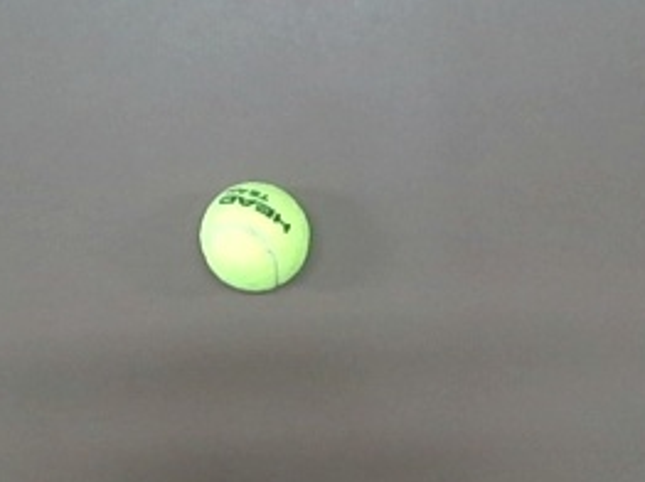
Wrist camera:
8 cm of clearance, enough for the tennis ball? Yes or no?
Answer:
Yes.
